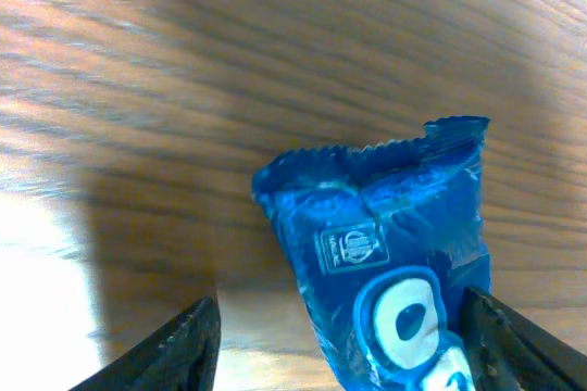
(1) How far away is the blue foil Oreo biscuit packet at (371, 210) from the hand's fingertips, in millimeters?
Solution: 36 mm
